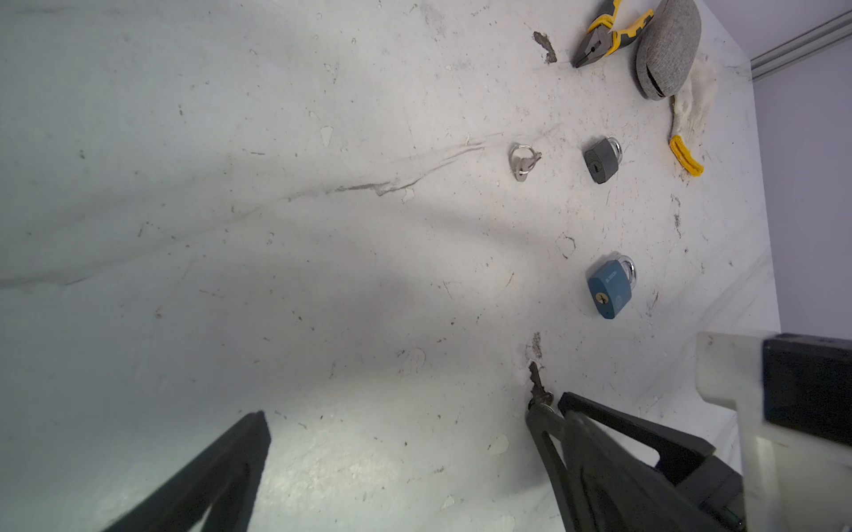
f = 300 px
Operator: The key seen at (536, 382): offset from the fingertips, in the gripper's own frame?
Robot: Right: 88 mm, then down: 85 mm, then forward: 97 mm.
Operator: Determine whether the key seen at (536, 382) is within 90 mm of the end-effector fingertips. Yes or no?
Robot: No.
